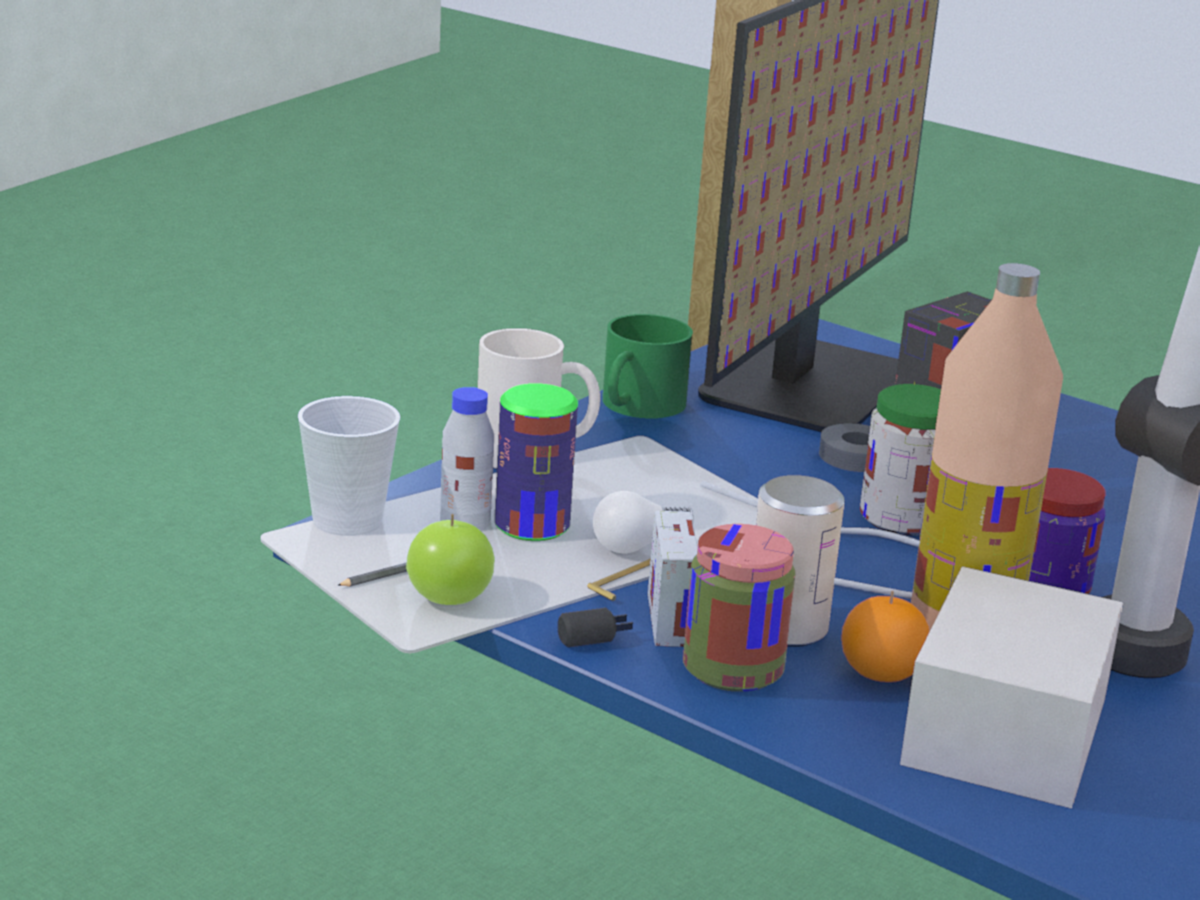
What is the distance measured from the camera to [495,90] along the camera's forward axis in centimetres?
644.9

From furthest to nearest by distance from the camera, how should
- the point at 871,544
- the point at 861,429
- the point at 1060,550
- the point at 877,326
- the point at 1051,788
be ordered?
the point at 877,326 > the point at 861,429 > the point at 871,544 > the point at 1060,550 > the point at 1051,788

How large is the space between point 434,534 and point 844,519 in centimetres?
41.4

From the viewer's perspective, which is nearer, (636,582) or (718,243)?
(636,582)

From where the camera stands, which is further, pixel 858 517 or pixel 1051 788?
pixel 858 517

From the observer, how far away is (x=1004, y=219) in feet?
18.002

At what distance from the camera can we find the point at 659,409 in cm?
196.5

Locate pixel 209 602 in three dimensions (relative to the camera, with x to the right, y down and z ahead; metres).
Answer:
(-0.635, 0.248, 3.233)

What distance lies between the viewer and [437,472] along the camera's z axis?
1819 mm

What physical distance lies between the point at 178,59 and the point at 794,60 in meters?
4.163

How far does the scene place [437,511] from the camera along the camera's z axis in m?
1.739

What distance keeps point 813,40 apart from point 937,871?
1.299 metres

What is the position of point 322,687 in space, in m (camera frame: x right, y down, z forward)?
(-0.421, 0.360, 3.015)

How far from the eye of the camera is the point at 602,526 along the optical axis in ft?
5.460

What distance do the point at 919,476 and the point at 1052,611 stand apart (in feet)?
0.953

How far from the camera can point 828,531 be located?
152.6 cm

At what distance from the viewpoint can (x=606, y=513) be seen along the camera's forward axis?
166.3cm
